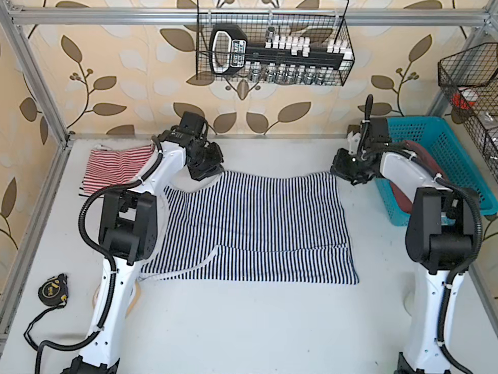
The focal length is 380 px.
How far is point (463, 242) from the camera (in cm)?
60.2
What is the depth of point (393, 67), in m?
1.063
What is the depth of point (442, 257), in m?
0.606
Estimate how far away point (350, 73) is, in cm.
86.8
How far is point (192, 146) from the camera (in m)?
0.843
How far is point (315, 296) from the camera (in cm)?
91.0
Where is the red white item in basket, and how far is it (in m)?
(470, 95), 0.885 m
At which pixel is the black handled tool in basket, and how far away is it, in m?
(231, 53), 0.853 m
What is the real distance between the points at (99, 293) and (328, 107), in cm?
86.4
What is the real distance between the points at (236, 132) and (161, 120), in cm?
25.2
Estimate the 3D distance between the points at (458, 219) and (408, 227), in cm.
8.2
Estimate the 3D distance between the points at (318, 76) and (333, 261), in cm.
45.9
